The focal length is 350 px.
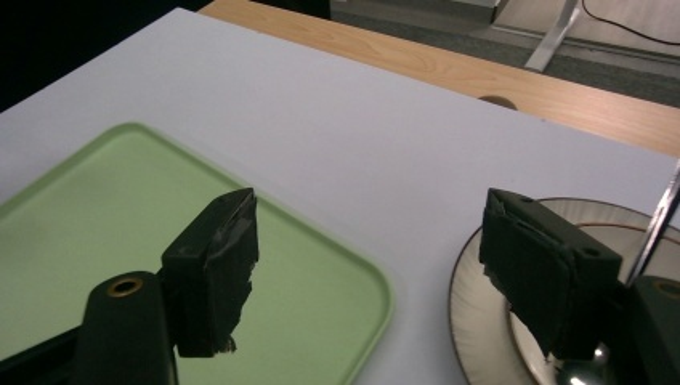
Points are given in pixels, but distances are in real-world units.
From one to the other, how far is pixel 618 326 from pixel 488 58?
5.058 feet

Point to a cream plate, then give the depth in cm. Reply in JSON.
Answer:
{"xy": [481, 289], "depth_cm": 24.1}

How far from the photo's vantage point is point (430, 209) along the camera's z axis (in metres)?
0.298

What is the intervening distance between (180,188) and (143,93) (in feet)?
0.631

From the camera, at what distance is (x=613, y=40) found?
1.332 meters

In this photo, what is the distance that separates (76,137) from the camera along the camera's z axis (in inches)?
16.49

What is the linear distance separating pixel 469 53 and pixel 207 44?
4.020 feet

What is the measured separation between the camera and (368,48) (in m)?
0.488

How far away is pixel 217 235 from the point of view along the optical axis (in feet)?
0.251

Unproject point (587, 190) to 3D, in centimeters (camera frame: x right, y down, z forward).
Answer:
(20.9, -0.3, 29.0)

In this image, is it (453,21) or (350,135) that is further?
(453,21)

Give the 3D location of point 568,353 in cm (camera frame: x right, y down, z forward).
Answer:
(4.8, 3.3, 7.1)

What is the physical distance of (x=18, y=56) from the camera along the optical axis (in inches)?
28.64

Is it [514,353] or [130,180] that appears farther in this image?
[130,180]

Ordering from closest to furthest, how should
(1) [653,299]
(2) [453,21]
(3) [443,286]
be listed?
(1) [653,299] < (3) [443,286] < (2) [453,21]

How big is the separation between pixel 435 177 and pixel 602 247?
252mm

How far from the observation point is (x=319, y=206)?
315mm

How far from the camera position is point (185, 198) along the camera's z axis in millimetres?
337
